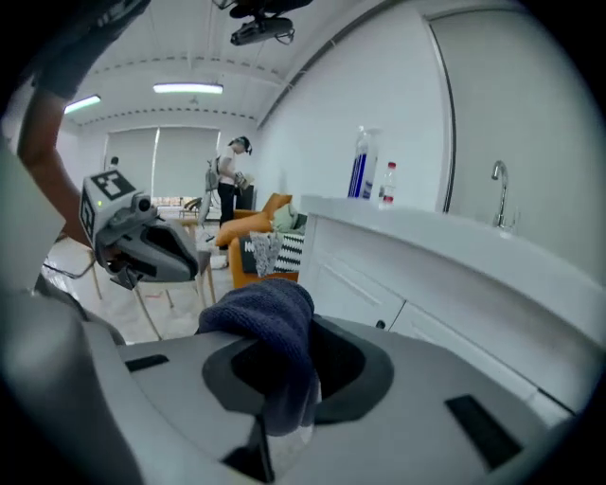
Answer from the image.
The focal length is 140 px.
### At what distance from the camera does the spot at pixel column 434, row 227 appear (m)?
0.145 m

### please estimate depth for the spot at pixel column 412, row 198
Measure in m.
0.570 m

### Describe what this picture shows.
A wrist-level fisheye view shows a gripper with a dark blue cloth beside a white counter with bottles and a tap, with an orange sofa and a person standing further back in a bright room.

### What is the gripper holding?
A dark blue cloth

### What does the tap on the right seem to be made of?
It seems to be made of shiny metal.

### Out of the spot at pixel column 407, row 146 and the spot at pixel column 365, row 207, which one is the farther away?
the spot at pixel column 407, row 146

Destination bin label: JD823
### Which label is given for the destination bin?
The destination bin label is JD823.

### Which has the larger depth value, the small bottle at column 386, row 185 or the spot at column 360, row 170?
the small bottle

